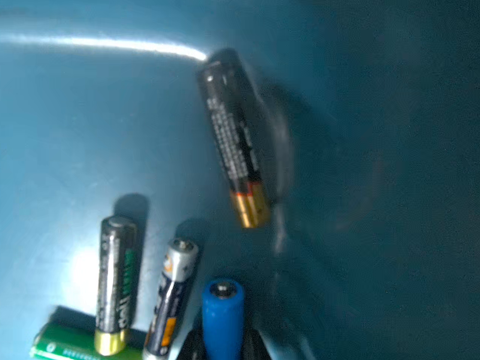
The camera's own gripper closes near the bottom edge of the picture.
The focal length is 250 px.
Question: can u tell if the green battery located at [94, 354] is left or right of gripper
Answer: Left.

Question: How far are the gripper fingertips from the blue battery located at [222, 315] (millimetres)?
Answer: 27 millimetres.

